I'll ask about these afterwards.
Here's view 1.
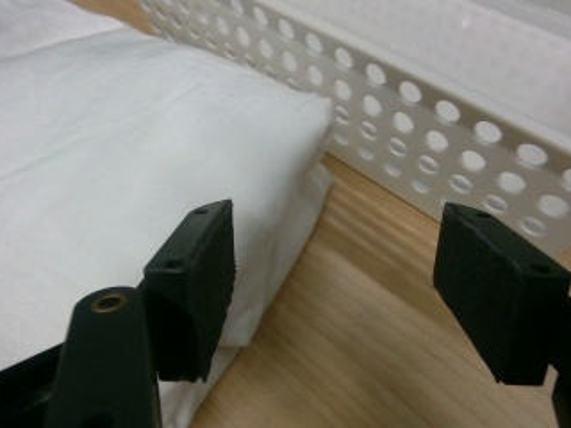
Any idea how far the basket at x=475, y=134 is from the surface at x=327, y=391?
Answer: 11.2 centimeters
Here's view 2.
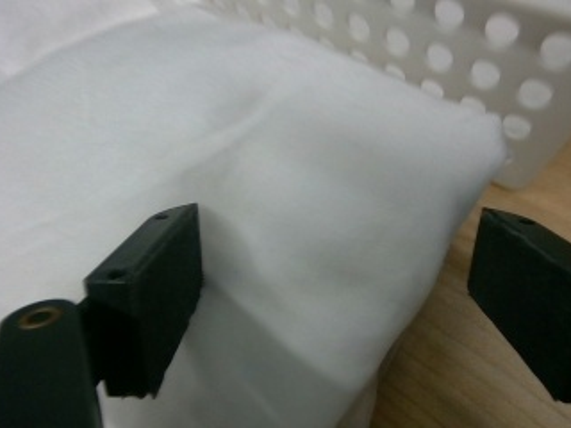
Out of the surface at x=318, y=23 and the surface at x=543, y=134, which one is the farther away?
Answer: the surface at x=318, y=23
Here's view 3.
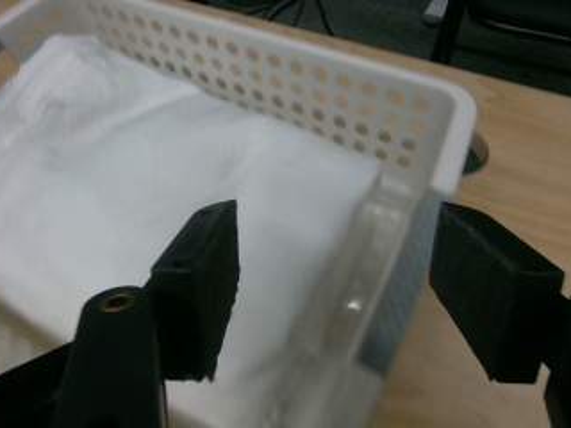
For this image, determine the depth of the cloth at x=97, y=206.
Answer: 18.9 centimeters
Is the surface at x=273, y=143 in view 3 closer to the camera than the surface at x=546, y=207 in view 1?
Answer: no
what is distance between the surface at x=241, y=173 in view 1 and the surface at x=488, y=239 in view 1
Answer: 9.4 centimeters
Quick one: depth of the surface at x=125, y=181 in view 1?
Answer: 15.6 centimeters
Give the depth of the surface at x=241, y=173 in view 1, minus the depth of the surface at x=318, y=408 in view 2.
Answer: 5.4 centimeters
